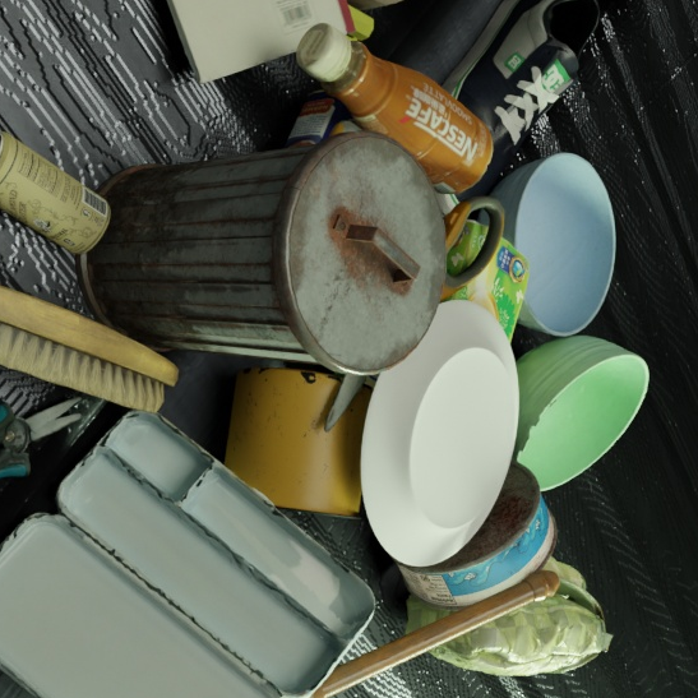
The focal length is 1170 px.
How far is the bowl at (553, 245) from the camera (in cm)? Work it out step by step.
Endpoints: (541, 158), (582, 331)
Actual size ~ 15.2 cm
Apparent size = sqrt((582 - 541)**2 + (331 - 158)**2) = 178 px
Distance = focal length * actual size / apparent size = 1170 * 15.2 / 178 = 99.9 cm
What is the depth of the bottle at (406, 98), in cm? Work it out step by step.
Endpoints: (308, 30), (484, 173)
Actual size ~ 15.3 cm
Apparent size = sqrt((484 - 308)**2 + (173 - 30)**2) = 227 px
Distance = focal length * actual size / apparent size = 1170 * 15.3 / 227 = 78.9 cm
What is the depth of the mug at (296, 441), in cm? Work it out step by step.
Endpoints: (296, 368), (296, 510)
Actual size ~ 9.8 cm
Apparent size = 510 - 368 = 142 px
Distance = focal length * actual size / apparent size = 1170 * 9.8 / 142 = 80.7 cm
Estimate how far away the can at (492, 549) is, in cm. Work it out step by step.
Endpoints: (409, 593), (538, 481)
Actual size ~ 13.5 cm
Apparent size = sqrt((538 - 409)**2 + (593 - 481)**2) = 171 px
Distance = focal length * actual size / apparent size = 1170 * 13.5 / 171 = 92.4 cm
